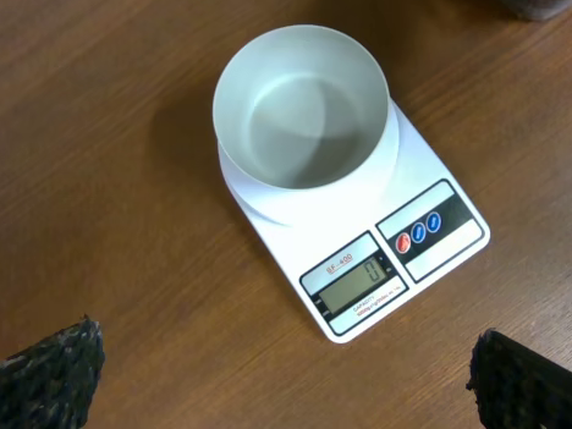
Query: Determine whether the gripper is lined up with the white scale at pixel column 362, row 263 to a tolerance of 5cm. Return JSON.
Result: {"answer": false}
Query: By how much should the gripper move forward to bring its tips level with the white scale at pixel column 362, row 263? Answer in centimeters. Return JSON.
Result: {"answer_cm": 18.9}
